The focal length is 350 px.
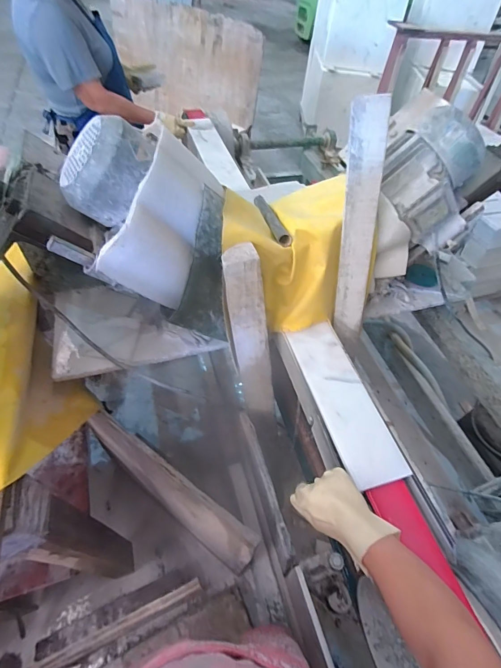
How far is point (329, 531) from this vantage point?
489 millimetres

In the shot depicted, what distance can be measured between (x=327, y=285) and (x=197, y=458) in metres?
0.898

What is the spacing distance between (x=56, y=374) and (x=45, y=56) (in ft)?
3.469

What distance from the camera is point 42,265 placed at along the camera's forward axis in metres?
0.794

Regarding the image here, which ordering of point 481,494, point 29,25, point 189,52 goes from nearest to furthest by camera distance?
point 481,494
point 29,25
point 189,52

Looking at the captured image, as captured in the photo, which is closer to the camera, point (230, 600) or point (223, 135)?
point (230, 600)

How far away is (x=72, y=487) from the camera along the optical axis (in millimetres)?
929

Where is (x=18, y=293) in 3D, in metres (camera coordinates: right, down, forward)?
(-0.493, -0.086, 0.744)

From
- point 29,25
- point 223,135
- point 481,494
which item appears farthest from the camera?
point 223,135

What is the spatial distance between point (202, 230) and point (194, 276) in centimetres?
8.1

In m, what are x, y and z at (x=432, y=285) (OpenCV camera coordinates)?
(0.489, -0.130, 0.940)

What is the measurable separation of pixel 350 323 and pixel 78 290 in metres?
0.654

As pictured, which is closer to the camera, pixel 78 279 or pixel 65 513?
pixel 65 513

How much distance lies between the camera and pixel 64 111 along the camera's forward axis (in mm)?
1263

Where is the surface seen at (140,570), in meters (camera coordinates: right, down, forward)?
(-0.354, 0.761, 1.128)

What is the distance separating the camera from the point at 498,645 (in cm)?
46.6

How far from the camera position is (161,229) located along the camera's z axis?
1.786ft

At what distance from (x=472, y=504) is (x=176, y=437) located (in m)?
1.134

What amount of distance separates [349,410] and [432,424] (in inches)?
36.81

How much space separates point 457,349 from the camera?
46.17 inches

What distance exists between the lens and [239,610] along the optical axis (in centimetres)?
105.0

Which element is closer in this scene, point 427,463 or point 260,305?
point 260,305

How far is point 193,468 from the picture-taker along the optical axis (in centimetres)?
131.8
